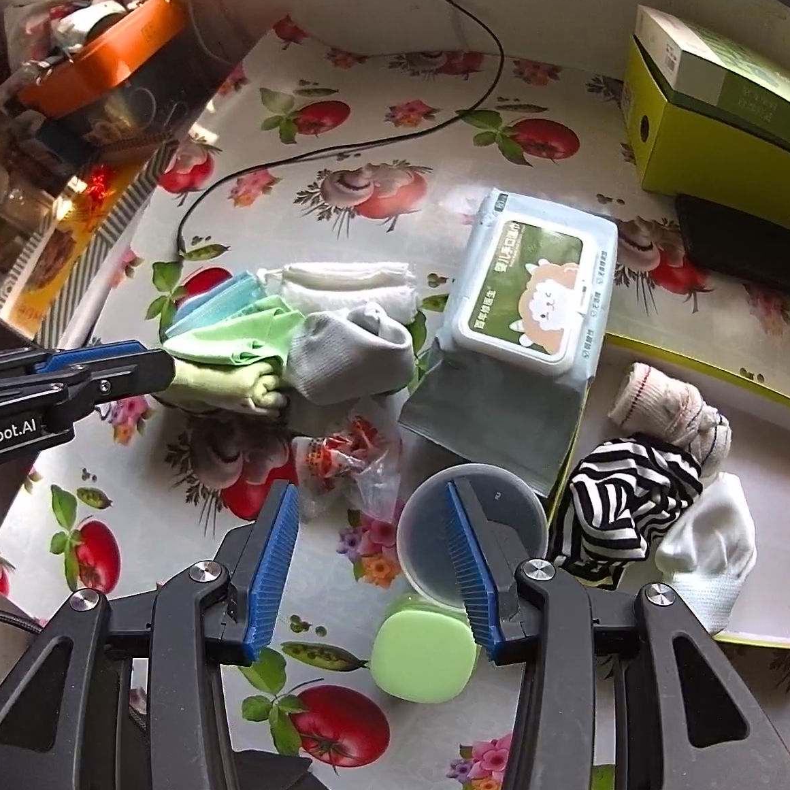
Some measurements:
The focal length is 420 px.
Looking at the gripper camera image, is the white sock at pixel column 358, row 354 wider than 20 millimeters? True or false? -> True.
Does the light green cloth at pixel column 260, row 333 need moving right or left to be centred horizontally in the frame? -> Right.
